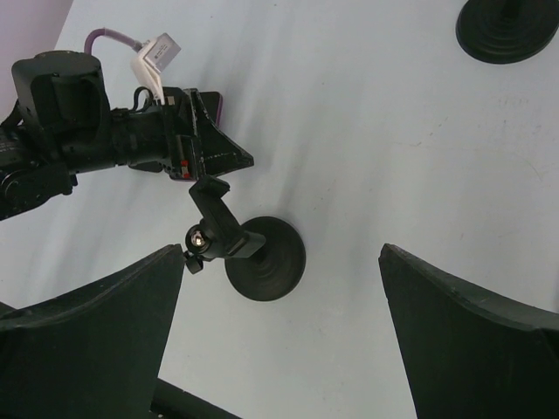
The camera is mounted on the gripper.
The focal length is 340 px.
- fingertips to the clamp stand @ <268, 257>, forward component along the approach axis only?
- ~15.7 centimetres
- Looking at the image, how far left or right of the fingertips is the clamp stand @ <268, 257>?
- 1.8 centimetres left
